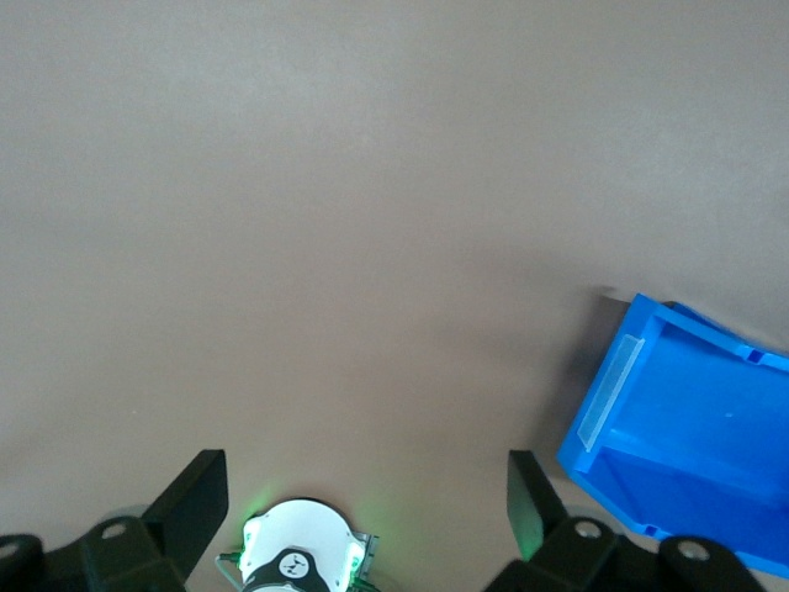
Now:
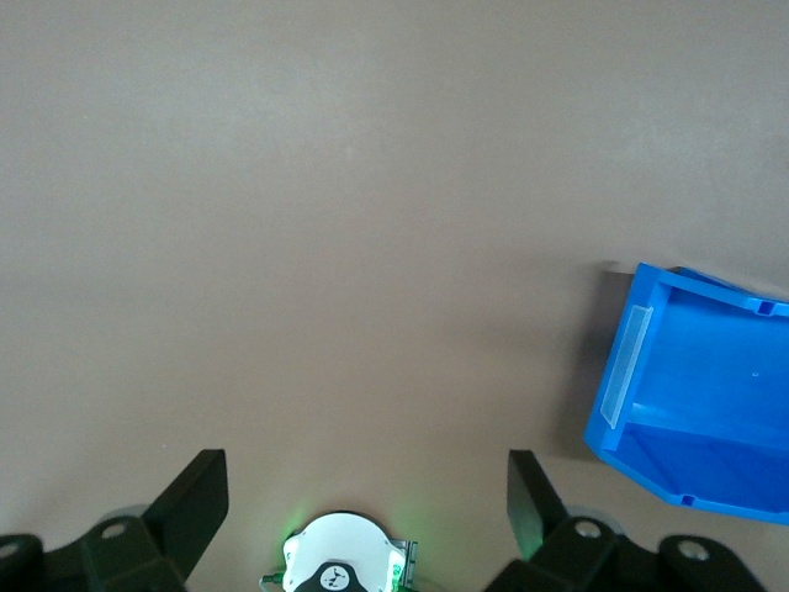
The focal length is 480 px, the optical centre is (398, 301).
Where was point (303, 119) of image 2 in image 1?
[322, 99]
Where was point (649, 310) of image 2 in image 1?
[640, 341]
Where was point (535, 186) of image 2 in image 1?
[546, 202]
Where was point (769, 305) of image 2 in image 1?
[759, 354]
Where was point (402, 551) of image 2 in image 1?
[362, 544]
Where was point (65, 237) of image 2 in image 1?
[57, 185]
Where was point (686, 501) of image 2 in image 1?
[648, 531]
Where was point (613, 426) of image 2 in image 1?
[588, 448]
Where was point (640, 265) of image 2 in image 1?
[638, 296]
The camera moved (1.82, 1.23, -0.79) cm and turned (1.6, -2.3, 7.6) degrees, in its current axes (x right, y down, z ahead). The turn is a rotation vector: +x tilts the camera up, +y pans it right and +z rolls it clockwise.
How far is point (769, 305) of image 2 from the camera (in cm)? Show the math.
Same point in image 1: (759, 354)
Lens distortion: small
Corrected for the turn = (759, 354) rotated by (-1.6, 2.3, -7.6) degrees = (796, 318)
Parallax in x = 796 - 769 = 27 px
Pixels from centre = 796 - 398 = 398 px
Depth = (focal length · move right - pixels from centre · move ahead) / parallax = (480 · 1.82 - 398 · (-0.79)) / 27 = (873.6 - (-314.42)) / 27 = 1188.02 / 27 = 44.0 cm
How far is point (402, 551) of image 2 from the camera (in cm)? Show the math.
Same point in image 1: (362, 544)
Lens distortion: small
Corrected for the turn = (362, 544) rotated by (-1.6, 2.3, -7.6) degrees = (415, 562)
Parallax in x = 415 - 402 = 13 px
Pixels from centre = 415 - 398 = 17 px
Depth = (focal length · move right - pixels from centre · move ahead) / parallax = (480 · 1.82 - 17 · (-0.79)) / 13 = (873.6 - (-13.43)) / 13 = 887.03 / 13 = 68.2 cm
